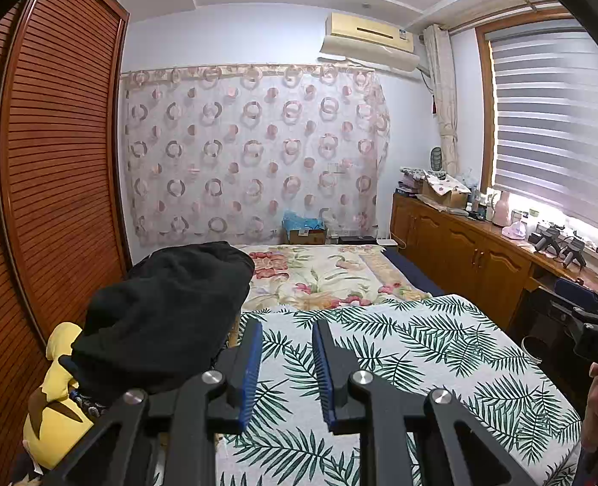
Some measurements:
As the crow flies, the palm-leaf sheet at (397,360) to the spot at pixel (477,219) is 1.67m.
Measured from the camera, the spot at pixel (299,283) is 1.16m away.
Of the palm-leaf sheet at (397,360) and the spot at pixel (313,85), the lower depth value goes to the palm-leaf sheet at (397,360).
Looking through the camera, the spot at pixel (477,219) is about 1.55m away.
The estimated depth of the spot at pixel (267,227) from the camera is 2.23m.
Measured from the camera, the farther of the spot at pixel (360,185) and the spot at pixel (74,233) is the spot at pixel (360,185).
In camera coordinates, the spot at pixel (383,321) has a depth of 0.46m.
